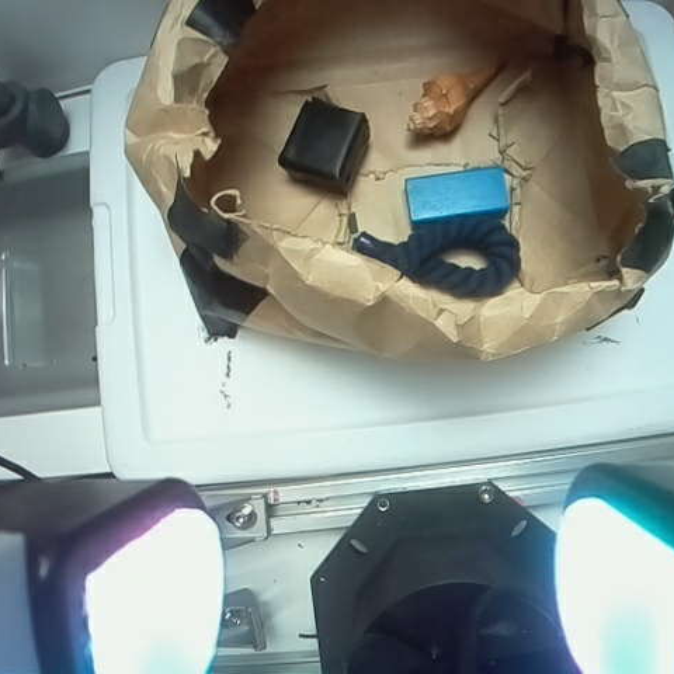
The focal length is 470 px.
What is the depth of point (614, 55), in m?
0.194
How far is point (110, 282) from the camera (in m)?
0.303
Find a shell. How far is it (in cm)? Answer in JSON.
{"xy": [448, 101], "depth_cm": 28.4}
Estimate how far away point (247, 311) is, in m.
0.248
